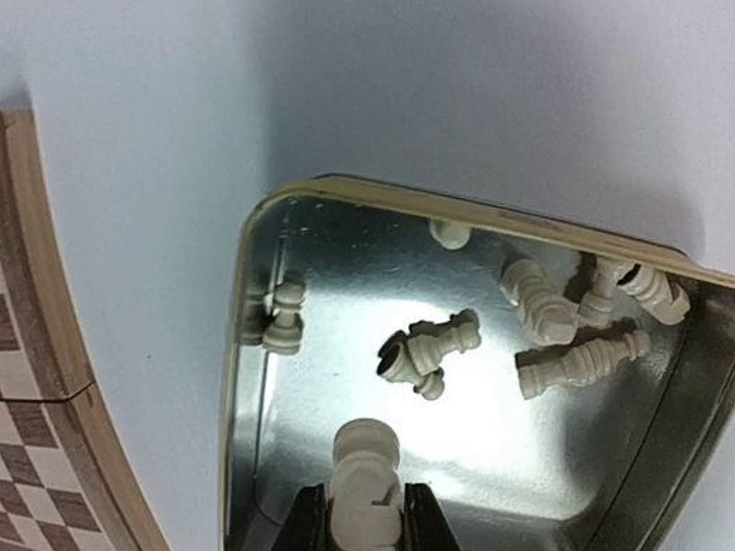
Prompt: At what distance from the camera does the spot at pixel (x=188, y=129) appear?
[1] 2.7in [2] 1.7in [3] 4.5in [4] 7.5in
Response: 4

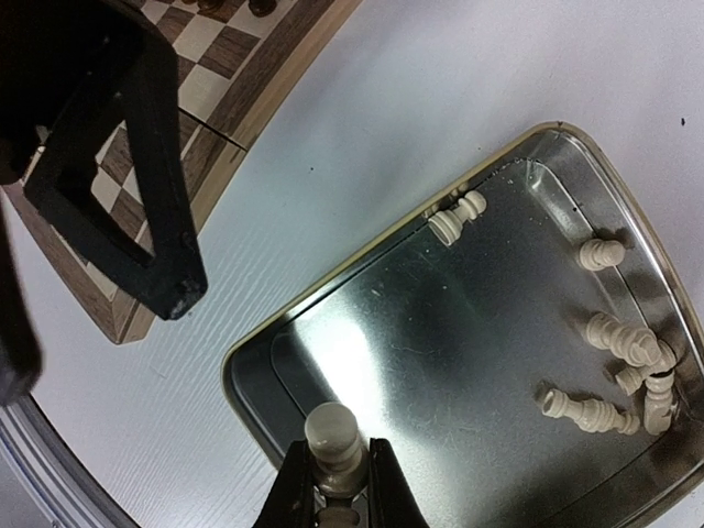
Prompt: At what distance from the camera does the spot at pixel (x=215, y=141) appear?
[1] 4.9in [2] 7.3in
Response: 2

